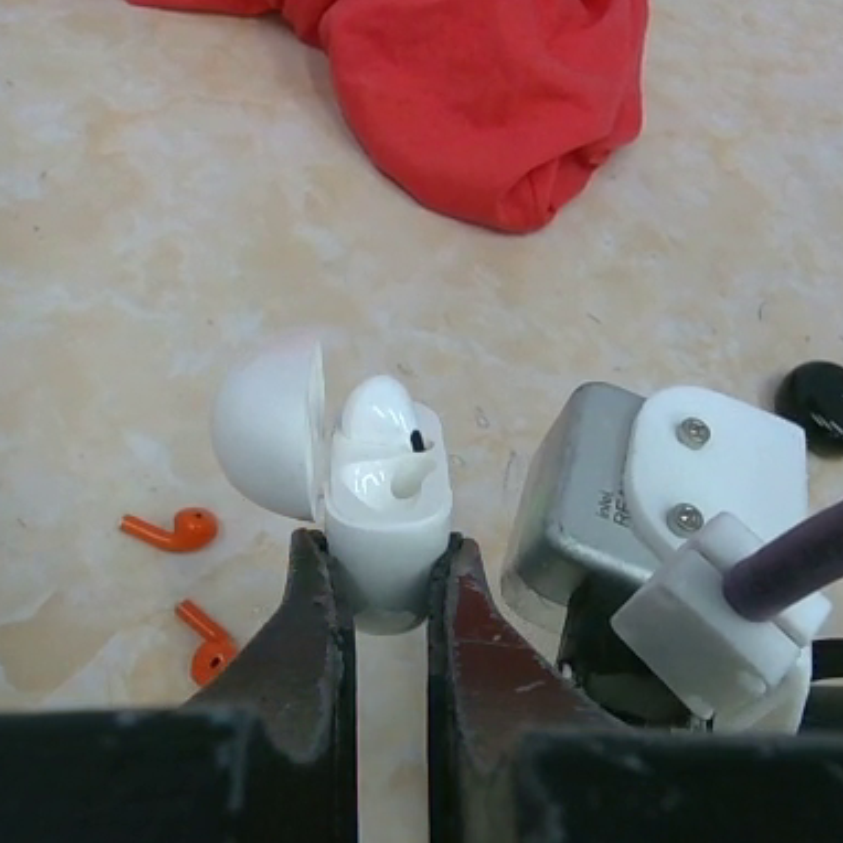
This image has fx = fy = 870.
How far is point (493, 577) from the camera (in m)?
0.324
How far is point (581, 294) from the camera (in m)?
0.417
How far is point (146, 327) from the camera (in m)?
0.344
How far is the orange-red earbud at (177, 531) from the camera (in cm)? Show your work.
Physical size ≈ 2.7 cm
Edges: (136, 536), (217, 527)
Size in the image = √((217 - 136)² + (536 - 527)²) = 81 px
Distance = focal length × physical size / size in the image = 870 × 2.7 / 81 = 29.0 cm
